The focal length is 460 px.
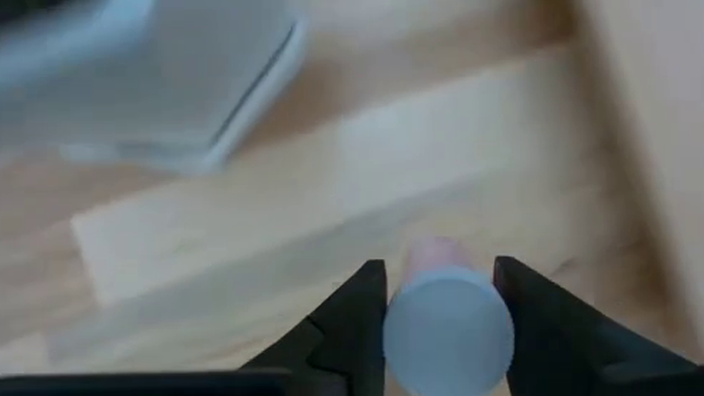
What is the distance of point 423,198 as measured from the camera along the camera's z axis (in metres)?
0.21

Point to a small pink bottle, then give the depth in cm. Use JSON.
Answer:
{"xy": [448, 331], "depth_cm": 8.7}

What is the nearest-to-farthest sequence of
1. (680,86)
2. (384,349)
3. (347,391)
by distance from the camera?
(347,391), (384,349), (680,86)

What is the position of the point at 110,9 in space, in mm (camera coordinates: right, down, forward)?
(-39, -31, 78)

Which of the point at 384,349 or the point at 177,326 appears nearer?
the point at 384,349

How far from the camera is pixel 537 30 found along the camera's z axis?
8.09 inches

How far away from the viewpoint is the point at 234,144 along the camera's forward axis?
0.669ft

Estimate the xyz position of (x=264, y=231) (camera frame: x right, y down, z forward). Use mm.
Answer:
(-39, 15, 214)

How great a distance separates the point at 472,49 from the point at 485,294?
15.2 centimetres

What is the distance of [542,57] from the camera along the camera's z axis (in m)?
0.20

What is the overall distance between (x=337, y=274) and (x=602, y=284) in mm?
122

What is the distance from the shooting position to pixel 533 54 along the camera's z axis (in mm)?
206

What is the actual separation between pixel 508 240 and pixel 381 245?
0.191ft

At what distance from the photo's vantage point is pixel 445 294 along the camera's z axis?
0.09m

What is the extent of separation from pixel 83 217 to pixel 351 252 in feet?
0.40

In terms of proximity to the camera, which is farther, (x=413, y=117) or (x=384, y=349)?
(x=413, y=117)

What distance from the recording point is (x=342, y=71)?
0.21 m

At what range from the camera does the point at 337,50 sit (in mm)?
212
